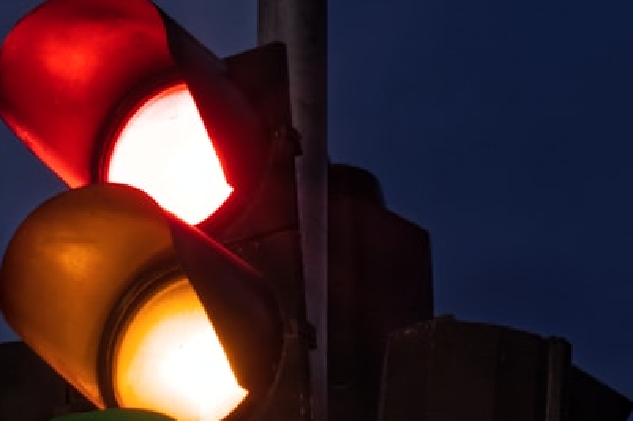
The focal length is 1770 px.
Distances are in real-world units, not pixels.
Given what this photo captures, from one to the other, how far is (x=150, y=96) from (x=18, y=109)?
24 centimetres

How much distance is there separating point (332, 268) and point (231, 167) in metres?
0.52

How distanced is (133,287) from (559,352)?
0.76 metres

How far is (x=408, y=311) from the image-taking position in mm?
3572

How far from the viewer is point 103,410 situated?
2.72 meters

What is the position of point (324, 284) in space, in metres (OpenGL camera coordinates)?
(0.01, -0.13, -3.14)

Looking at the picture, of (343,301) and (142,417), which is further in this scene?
(343,301)

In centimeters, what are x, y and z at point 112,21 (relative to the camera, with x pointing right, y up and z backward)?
(-37, 34, -329)

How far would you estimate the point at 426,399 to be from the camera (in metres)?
3.07

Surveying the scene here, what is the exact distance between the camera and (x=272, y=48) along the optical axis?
3187mm

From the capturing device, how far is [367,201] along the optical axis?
3.63 m

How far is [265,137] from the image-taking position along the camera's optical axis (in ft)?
10.2

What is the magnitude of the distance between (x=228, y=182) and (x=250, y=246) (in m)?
0.13

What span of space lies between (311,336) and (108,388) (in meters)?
0.34

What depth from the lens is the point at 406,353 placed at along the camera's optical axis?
3.17 meters

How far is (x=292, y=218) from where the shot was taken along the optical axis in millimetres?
3067

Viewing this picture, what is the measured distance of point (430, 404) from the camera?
121 inches

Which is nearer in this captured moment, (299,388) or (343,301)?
(299,388)

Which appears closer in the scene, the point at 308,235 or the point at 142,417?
the point at 142,417

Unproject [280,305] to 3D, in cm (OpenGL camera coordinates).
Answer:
(-6, -16, -298)

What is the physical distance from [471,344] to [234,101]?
59 centimetres
